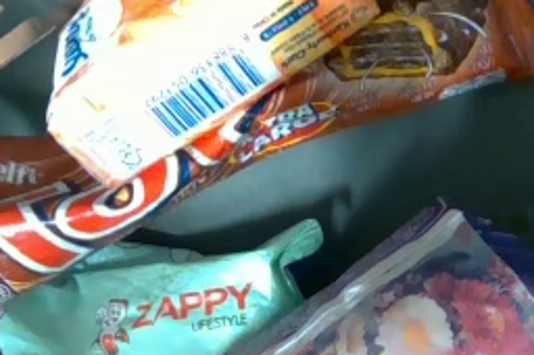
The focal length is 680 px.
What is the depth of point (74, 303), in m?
0.186
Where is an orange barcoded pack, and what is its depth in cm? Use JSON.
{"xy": [213, 28], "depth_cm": 14.8}
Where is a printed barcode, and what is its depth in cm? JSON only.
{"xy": [192, 95], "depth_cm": 15.1}
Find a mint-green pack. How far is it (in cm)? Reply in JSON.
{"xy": [153, 339], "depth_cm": 17.2}
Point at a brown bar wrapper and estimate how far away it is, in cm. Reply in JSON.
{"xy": [5, 216], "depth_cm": 16.0}
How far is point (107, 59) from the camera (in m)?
0.149
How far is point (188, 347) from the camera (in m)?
0.169
